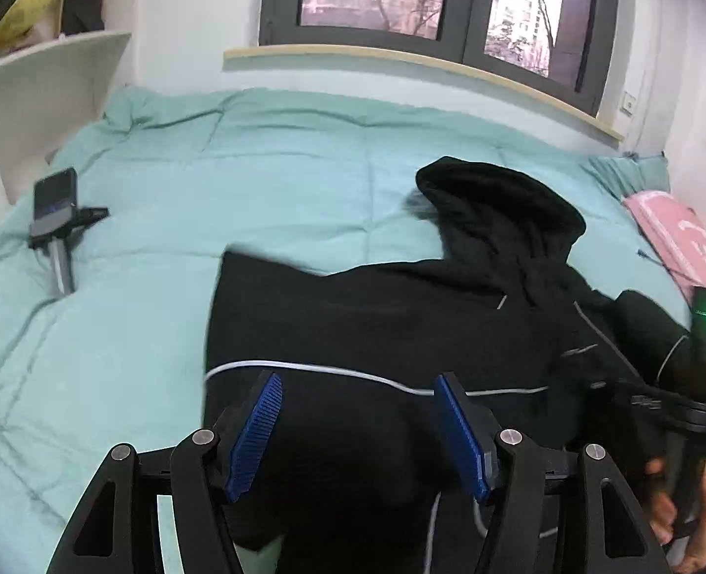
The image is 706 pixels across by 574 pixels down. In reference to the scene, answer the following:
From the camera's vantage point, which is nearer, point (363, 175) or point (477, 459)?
point (477, 459)

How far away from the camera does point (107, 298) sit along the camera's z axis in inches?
11.09

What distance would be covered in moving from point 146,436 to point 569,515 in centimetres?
27.0

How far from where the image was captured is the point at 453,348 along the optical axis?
24.8cm

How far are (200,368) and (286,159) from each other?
438 mm

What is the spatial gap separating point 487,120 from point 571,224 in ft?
1.81

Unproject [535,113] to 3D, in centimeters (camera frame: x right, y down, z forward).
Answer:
(57.5, -56.2, 72.6)

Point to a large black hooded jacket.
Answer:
(391, 324)

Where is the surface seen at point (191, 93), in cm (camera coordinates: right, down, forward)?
(-48.8, -58.2, 68.2)

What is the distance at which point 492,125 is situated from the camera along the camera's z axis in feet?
2.44

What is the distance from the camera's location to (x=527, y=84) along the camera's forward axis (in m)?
0.73

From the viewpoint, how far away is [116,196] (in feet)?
1.41

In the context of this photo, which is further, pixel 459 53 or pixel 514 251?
pixel 459 53

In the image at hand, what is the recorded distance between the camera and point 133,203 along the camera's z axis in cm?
42.0

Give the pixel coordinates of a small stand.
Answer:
(54,216)

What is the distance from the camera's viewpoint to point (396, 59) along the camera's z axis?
2.121 ft

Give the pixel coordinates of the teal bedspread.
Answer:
(170,196)

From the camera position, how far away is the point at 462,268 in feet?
1.06

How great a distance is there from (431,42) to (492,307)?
2.852ft

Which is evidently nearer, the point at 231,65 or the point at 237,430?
the point at 237,430
